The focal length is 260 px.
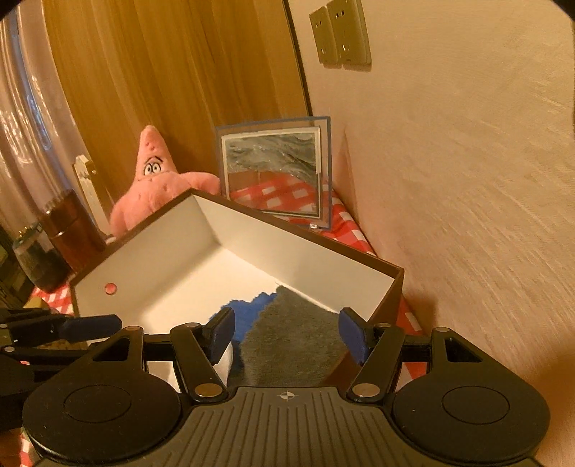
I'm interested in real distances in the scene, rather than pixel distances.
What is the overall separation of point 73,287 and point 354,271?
1.203 ft

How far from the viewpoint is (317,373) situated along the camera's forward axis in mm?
233

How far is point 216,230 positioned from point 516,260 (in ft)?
1.325

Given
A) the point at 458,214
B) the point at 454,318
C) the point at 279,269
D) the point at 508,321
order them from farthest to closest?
the point at 279,269 → the point at 454,318 → the point at 458,214 → the point at 508,321

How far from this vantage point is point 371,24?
0.175 m

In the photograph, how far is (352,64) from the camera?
247 millimetres

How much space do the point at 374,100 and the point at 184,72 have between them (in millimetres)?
392

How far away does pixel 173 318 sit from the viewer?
1.193 ft

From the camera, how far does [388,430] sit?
1.68 inches

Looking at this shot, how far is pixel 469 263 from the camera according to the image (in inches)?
6.55

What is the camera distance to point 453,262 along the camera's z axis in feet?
0.621

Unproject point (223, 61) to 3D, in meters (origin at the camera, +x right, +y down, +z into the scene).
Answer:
(-0.122, -0.367, 0.422)

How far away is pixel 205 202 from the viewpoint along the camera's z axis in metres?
0.388

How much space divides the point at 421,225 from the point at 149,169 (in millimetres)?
474

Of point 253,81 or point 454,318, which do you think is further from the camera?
point 253,81

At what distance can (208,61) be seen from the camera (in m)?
0.416

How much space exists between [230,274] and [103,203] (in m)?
0.765

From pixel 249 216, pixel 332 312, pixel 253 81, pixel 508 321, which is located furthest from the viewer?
pixel 253 81

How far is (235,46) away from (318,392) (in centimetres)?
56.2

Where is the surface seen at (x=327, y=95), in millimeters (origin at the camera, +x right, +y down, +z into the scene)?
(67, -252, 387)

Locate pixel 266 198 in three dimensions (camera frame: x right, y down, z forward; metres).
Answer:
(-0.034, -0.085, 0.453)

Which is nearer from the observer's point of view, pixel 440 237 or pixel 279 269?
pixel 440 237
